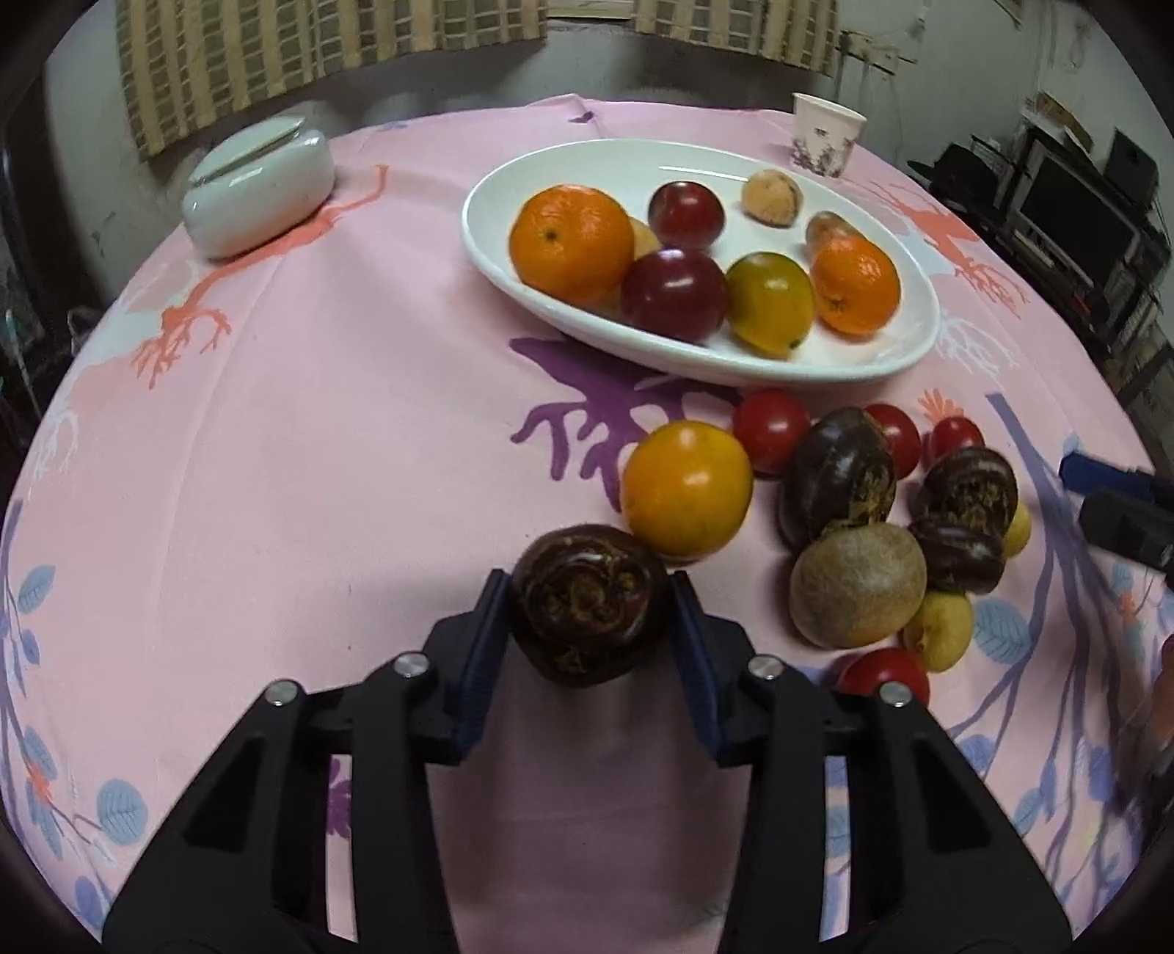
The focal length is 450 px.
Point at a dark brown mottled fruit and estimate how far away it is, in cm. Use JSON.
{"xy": [588, 588], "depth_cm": 10.3}
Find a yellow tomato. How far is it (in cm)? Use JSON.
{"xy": [687, 485], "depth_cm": 11.1}
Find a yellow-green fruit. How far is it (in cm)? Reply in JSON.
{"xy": [939, 634], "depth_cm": 9.8}
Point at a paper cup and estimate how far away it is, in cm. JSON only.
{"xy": [829, 127], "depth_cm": 27.5}
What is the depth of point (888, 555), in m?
0.095
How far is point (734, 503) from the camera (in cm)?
11.3
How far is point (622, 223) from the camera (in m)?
0.142
